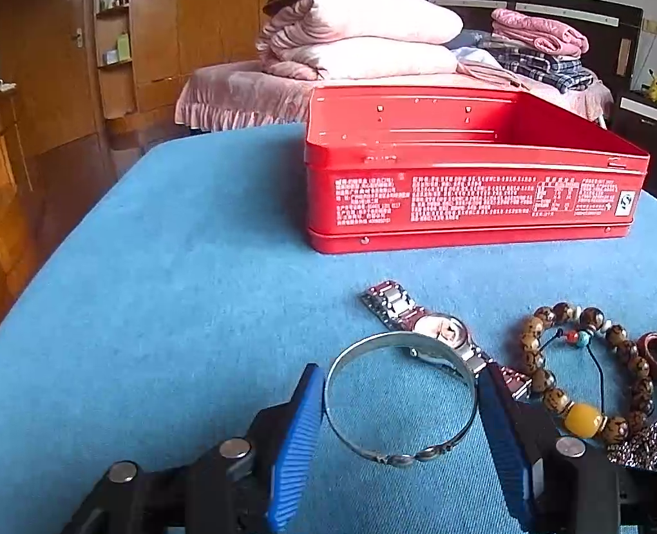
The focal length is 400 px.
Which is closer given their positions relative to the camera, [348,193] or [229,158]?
[348,193]

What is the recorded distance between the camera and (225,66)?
6.240ft

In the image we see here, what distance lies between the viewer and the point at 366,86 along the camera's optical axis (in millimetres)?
390

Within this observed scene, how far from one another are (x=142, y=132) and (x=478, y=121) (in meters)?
3.29

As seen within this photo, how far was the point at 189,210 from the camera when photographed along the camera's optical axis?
12.19 inches

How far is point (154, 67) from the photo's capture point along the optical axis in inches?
109.62

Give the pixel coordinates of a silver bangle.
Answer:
(402, 457)

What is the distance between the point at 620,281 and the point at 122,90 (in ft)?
12.08

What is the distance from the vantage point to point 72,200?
1.90 m

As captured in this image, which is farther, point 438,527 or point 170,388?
point 170,388

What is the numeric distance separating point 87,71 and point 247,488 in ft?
12.88

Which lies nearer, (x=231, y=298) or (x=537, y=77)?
(x=231, y=298)

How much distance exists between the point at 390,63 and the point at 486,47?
34.90 inches

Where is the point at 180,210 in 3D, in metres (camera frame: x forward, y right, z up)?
(0.310, -0.124, 0.045)

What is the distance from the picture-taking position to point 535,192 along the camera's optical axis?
8.66 inches

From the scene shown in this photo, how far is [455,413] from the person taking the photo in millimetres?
142

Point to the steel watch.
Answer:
(440, 331)

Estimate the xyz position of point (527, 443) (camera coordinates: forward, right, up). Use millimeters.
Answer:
(67, 39, -36)

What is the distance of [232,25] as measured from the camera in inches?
115.83
